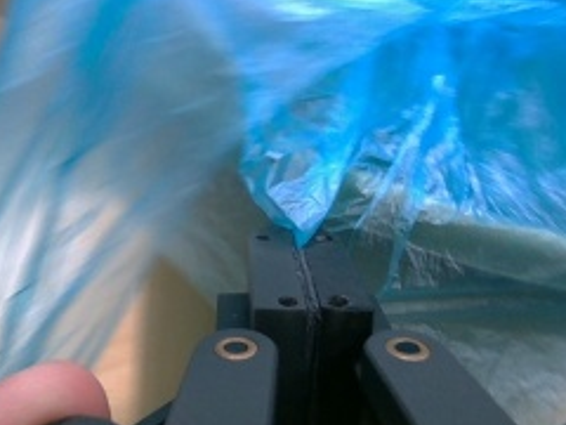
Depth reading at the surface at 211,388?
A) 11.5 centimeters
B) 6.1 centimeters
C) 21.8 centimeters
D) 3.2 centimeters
B
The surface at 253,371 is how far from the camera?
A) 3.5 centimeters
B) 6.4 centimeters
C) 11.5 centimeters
B
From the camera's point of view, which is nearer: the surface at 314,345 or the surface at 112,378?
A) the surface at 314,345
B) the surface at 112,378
A
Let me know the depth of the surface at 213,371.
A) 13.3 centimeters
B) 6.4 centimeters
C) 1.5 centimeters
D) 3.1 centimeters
B
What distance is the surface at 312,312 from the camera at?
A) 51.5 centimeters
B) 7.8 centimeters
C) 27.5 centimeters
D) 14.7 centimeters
B
